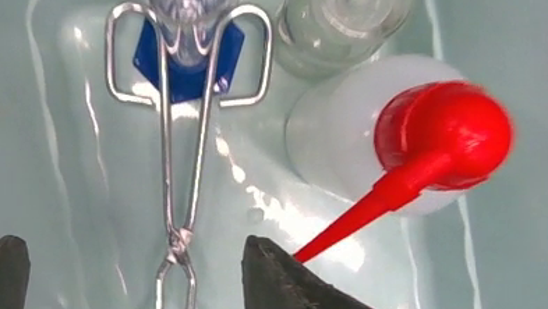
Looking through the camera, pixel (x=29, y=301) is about 8.9 inches away.
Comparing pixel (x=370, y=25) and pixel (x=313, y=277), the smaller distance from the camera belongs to pixel (x=313, y=277).
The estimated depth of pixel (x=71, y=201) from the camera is 11.6 inches.
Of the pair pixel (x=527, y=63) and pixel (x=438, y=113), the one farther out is pixel (x=527, y=63).
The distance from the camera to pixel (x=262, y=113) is 12.5 inches.
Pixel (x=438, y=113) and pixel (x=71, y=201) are 7.5 inches apart.
